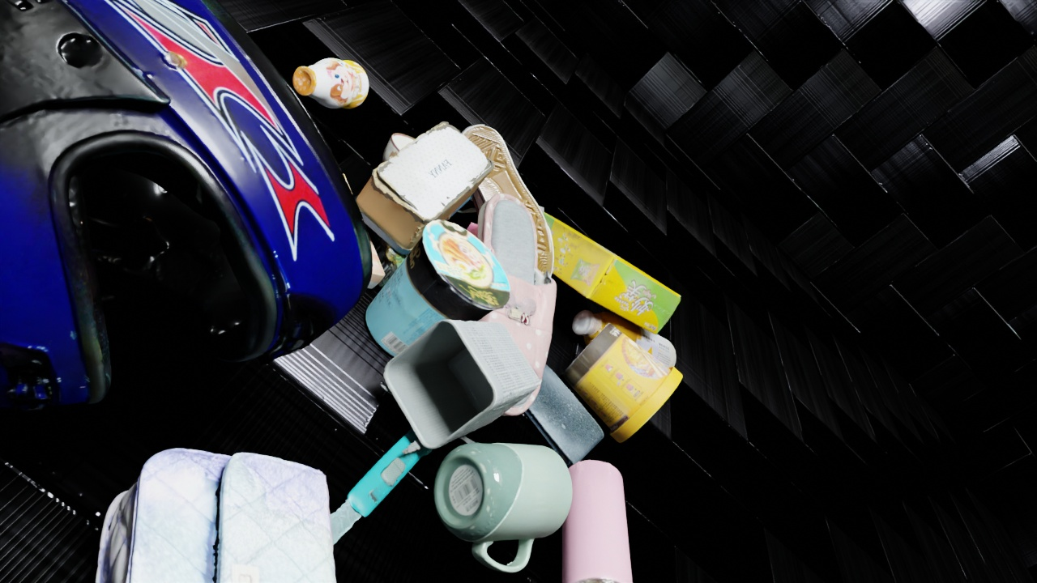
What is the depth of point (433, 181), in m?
0.80
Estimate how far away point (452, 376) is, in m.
0.65
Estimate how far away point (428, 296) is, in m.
0.69
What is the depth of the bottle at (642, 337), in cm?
108.9
